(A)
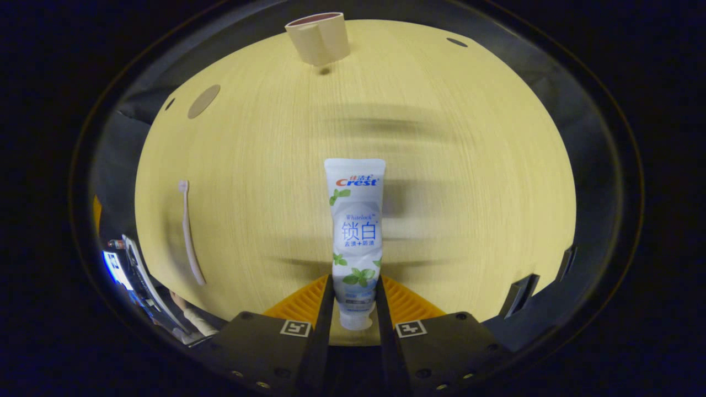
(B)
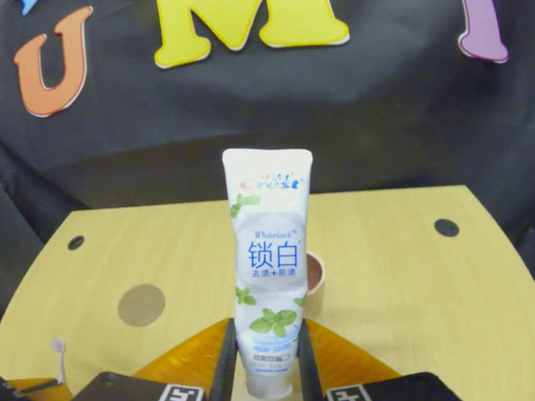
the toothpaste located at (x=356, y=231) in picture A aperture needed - 0.032m
